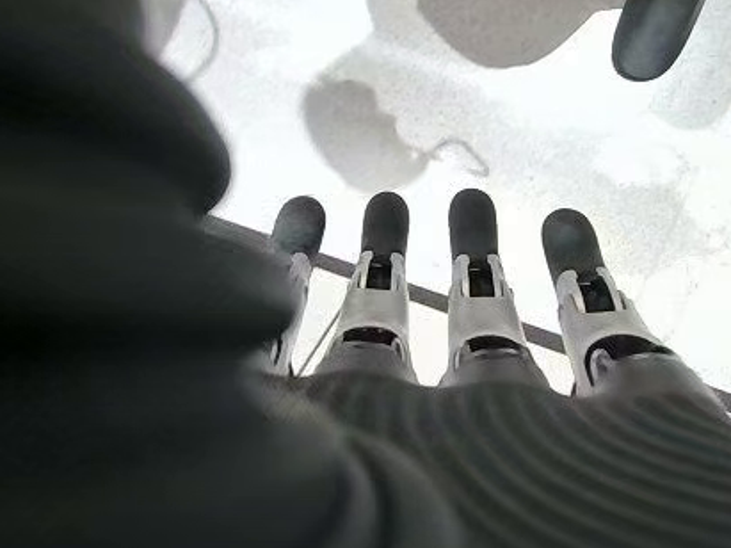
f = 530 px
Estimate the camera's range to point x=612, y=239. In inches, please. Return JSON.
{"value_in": 20.5}
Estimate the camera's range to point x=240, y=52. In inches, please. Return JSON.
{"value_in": 21.6}
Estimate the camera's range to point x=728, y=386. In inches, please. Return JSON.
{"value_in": 20.9}
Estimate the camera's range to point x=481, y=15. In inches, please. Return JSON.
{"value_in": 19.0}
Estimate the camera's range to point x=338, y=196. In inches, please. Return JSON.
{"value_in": 22.1}
